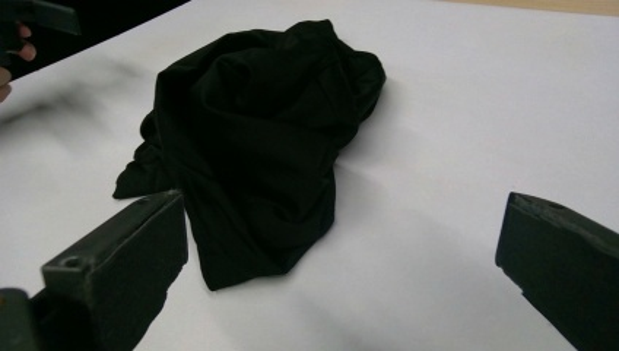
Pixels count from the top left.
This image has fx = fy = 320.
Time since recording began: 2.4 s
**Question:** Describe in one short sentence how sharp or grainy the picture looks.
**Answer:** The picture is slightly soft and grainy, but the main shapes are clear.

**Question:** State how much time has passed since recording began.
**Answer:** 2.4 s

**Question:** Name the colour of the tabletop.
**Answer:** White

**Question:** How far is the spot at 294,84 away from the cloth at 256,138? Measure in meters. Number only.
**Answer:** 0.041

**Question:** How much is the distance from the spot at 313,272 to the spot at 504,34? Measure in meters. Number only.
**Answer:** 0.285

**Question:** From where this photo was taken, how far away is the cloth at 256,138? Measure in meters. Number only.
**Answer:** 0.169

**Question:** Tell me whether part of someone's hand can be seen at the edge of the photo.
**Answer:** Yes, at the upper left.

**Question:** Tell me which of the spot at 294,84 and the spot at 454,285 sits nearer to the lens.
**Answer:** spot at 454,285

